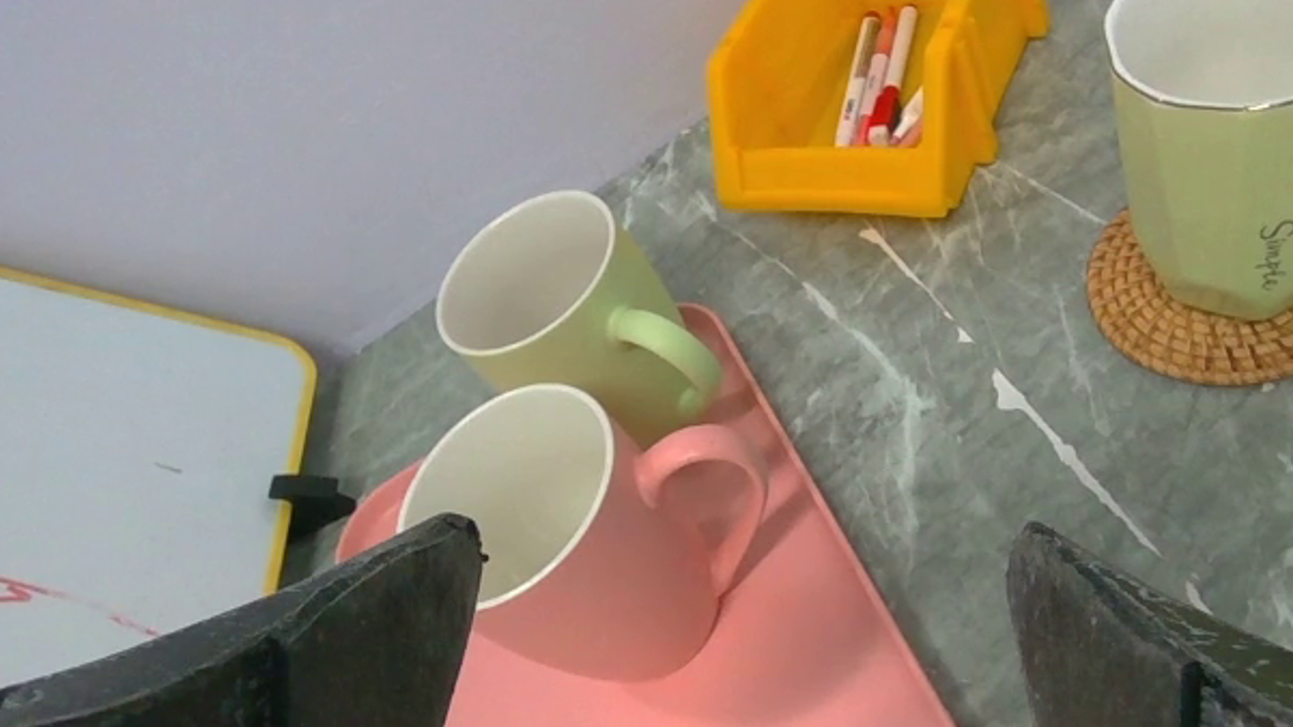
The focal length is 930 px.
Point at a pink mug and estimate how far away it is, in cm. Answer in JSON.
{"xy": [605, 581], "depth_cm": 28.8}
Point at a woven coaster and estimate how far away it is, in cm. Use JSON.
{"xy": [1212, 349], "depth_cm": 33.7}
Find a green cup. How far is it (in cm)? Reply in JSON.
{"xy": [547, 280], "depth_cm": 39.2}
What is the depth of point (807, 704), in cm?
32.7
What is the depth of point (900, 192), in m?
0.404
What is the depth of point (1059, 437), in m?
0.348
